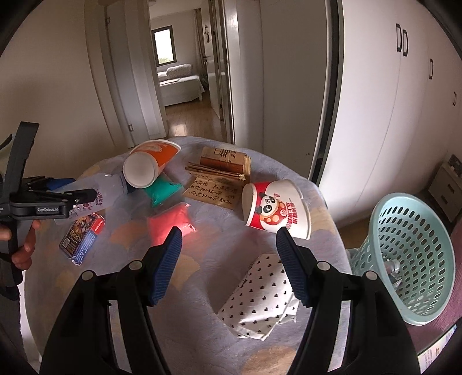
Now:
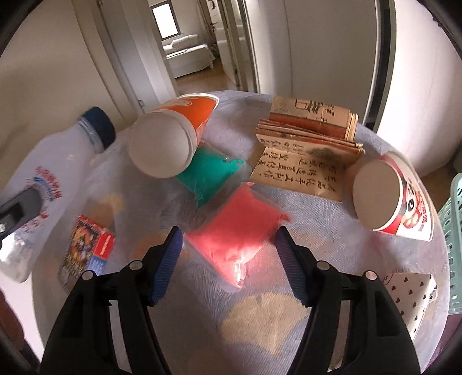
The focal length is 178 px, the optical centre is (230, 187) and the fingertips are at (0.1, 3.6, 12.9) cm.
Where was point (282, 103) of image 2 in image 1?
[207, 151]
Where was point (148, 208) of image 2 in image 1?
[126, 208]
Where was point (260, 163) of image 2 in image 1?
[191, 186]
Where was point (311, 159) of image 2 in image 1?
[221, 185]
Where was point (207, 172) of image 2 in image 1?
[160, 190]
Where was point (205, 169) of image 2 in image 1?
[159, 188]
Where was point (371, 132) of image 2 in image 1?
[281, 167]
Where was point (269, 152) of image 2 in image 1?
[198, 180]
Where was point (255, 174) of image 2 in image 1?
[186, 192]
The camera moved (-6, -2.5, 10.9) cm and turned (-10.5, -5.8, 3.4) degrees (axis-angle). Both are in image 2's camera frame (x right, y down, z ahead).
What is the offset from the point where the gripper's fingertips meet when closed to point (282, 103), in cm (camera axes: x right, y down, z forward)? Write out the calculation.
Match in image 1: (207, 151)
Lens distortion: too large to triangulate
Estimated depth ≈ 14.2 cm
Right of the camera ≈ 4.6 cm
Down from the camera ≈ -7.5 cm
Offset = (right, down, depth) − fingertips = (4.6, -7.5, 14.2) − (0.1, 3.6, 12.9) = (4.5, -11.1, 1.3) cm
Would closing now pinch that exact spot? no
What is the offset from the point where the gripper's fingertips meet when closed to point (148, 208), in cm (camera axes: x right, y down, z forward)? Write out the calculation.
Match in image 1: (126, 208)
Lens distortion: too large to triangulate
Estimated depth ≈ 15.4 cm
Right of the camera ≈ -7.8 cm
Down from the camera ≈ 2.0 cm
Offset = (right, down, depth) − fingertips = (-7.8, 2.0, 15.4) − (0.1, 3.6, 12.9) = (-7.9, -1.6, 2.5) cm
Would closing now pinch that exact spot? no
